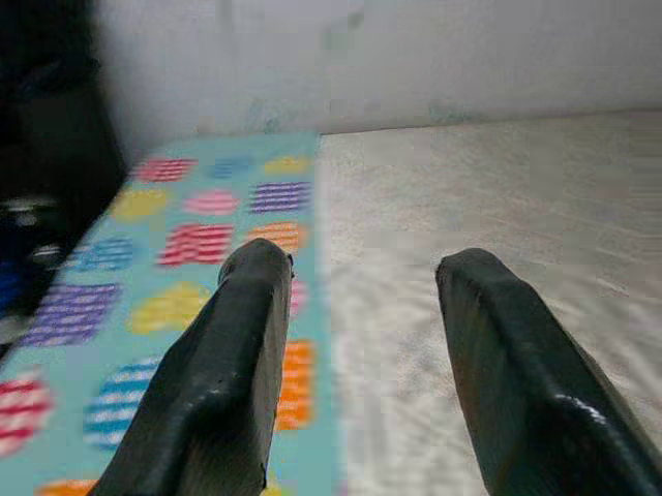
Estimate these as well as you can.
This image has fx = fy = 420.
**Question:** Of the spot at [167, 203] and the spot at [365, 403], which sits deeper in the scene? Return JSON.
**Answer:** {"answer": "spot at [167, 203]"}

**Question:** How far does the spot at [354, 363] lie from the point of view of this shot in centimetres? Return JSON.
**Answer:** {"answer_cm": 57.6}

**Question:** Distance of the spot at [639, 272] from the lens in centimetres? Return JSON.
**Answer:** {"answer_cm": 68.5}

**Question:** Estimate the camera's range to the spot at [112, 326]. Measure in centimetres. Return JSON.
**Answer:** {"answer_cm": 66.1}

